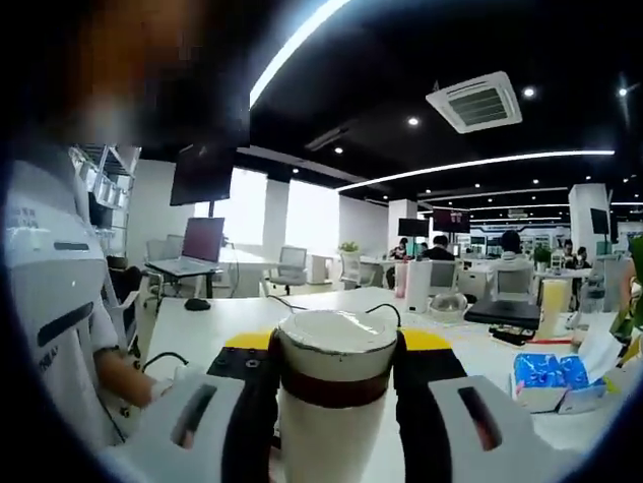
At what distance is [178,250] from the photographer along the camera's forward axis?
2.288 metres

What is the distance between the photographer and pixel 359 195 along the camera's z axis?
243.13 inches

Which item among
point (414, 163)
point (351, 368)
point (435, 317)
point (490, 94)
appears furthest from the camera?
point (414, 163)

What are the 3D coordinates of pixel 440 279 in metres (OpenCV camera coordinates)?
(1.215, 0.397, 1.942)

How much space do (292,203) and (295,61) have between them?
3.670 metres

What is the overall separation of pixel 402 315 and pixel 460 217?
2724 millimetres

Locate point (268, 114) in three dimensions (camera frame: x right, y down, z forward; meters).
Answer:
(-0.879, -2.026, 2.939)

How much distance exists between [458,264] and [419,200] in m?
4.755

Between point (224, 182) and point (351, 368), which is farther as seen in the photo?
point (224, 182)

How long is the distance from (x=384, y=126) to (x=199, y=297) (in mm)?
3479

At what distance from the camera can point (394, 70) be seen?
1760 millimetres

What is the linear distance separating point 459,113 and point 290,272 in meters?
3.256

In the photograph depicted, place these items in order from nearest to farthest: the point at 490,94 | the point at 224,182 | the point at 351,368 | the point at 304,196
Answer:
the point at 351,368 < the point at 224,182 < the point at 490,94 < the point at 304,196

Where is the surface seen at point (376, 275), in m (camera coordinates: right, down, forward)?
(0.981, 0.607, 3.738)

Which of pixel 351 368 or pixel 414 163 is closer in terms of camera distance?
pixel 351 368

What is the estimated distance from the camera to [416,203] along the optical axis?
5998mm

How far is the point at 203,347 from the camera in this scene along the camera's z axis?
1.319 ft

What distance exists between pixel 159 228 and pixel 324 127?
3.691 metres

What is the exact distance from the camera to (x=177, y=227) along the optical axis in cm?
361.2

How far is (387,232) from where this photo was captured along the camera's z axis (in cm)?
646.0

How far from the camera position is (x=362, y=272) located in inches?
145.02

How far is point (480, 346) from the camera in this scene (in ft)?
1.348

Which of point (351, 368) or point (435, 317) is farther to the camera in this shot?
point (435, 317)
